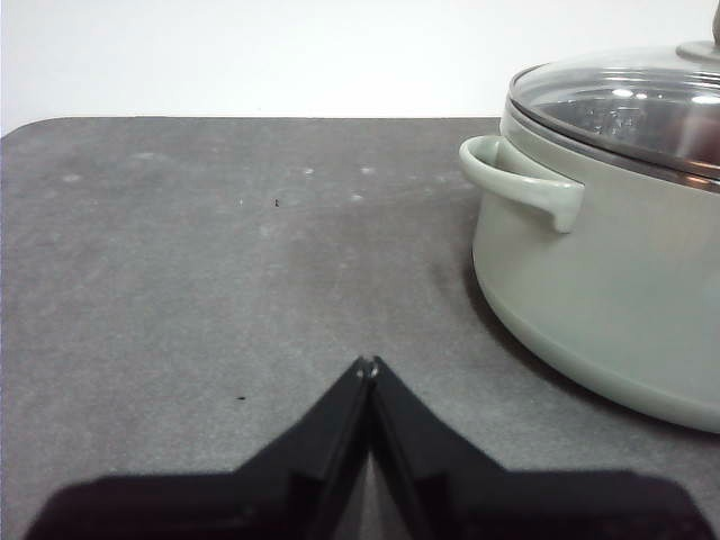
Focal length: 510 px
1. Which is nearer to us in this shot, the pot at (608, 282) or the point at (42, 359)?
the pot at (608, 282)
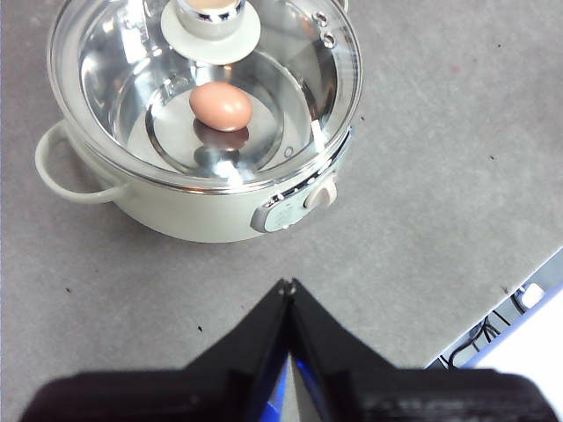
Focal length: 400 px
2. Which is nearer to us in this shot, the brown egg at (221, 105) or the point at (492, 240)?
the brown egg at (221, 105)
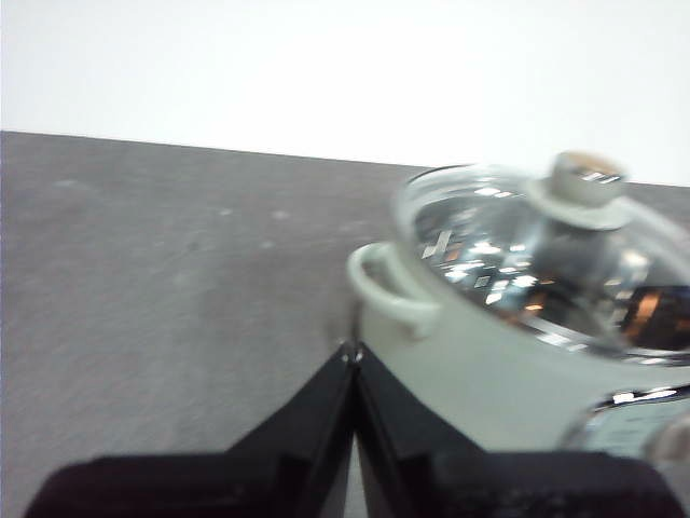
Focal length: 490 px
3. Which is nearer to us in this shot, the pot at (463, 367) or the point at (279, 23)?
the pot at (463, 367)
